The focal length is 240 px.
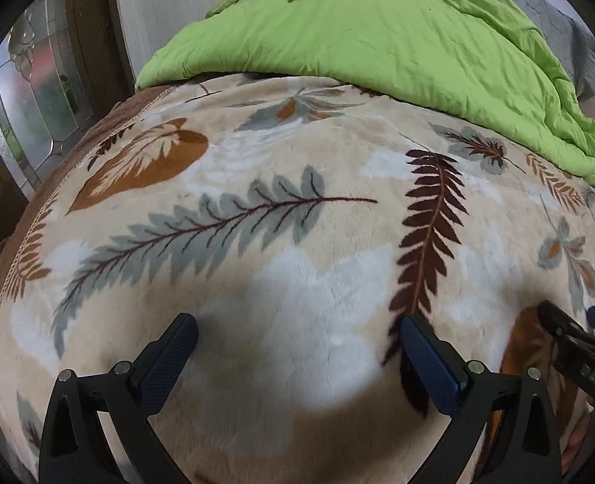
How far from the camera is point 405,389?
87mm

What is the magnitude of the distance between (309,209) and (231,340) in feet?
0.30

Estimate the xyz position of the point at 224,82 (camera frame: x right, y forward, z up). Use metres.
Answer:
(-0.122, 0.324, 0.265)

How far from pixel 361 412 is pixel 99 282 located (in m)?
0.17

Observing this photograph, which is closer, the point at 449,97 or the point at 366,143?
the point at 366,143

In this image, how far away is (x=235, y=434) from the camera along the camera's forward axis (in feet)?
0.25

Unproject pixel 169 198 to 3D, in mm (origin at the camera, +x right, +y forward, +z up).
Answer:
(-100, 168, 34)

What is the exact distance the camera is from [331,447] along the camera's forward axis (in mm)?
73

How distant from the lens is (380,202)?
15.7 centimetres

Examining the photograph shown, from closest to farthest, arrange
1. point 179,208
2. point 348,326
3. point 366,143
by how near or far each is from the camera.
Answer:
point 348,326 → point 179,208 → point 366,143

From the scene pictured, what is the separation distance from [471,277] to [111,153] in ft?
1.24

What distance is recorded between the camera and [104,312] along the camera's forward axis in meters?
0.11

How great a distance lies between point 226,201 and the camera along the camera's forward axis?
0.16 m

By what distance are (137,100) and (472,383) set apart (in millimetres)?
574

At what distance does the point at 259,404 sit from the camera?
86 millimetres

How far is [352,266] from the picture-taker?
12.8 centimetres

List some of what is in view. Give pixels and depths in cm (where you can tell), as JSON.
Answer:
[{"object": "beige leaf-patterned blanket", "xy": [261, 235], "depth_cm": 14.2}, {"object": "glass-panelled door", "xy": [34, 86]}, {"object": "crumpled green duvet", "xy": [379, 43]}]

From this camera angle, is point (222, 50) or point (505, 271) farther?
point (222, 50)
